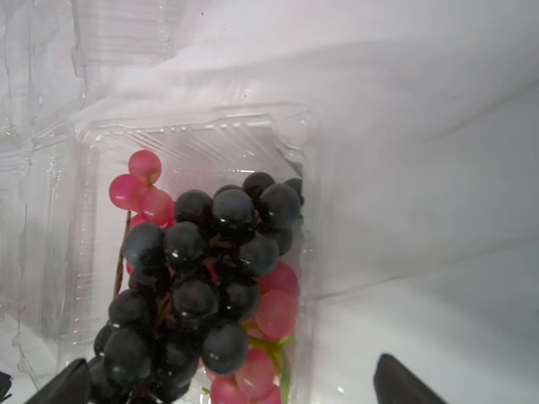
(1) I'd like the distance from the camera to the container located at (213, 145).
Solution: Approximately 17.6 cm
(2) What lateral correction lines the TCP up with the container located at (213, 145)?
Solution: 1.1 cm left
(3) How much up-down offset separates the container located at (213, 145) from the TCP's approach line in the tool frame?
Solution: 4.9 cm up
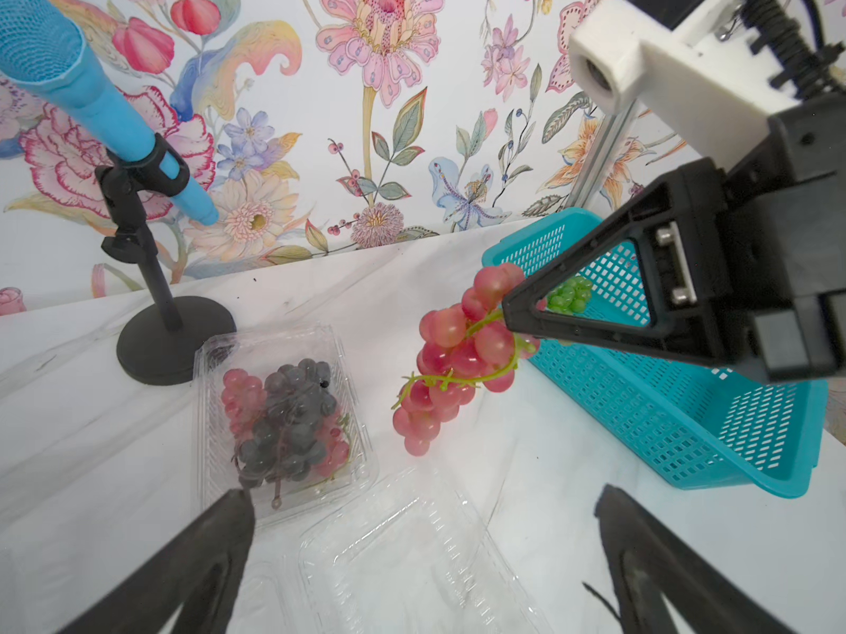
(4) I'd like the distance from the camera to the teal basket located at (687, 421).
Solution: Approximately 31.3 cm
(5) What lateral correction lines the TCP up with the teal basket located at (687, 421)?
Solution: 22.9 cm right
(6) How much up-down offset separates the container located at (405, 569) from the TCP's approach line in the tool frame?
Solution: 22.3 cm down
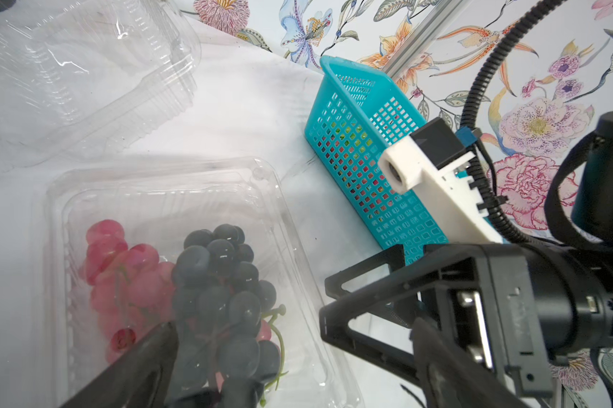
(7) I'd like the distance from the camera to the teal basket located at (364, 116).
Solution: Approximately 28.8 cm
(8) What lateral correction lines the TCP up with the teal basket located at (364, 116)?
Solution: 8.2 cm right
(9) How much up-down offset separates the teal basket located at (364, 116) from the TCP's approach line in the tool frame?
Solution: 4.0 cm up
